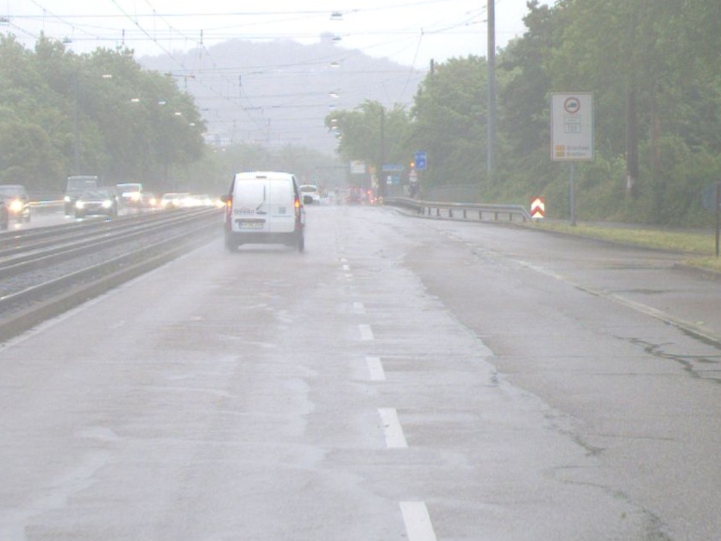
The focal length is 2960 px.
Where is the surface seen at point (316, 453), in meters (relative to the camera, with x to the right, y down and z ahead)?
(-0.25, 1.03, 16.87)

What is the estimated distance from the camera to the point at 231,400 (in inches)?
810

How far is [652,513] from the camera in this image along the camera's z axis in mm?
13774

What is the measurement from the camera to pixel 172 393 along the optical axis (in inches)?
844

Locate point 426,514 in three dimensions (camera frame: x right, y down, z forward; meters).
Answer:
(0.31, 1.12, 13.68)

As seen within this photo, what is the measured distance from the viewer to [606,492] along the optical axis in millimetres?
14604

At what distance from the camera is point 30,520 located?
528 inches

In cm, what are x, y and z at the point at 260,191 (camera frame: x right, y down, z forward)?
(-218, -172, 6485)

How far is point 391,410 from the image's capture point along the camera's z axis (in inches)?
792

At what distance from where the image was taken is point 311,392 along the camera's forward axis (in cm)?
2153

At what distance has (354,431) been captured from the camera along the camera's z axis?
18.5 m

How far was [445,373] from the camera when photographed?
24206mm
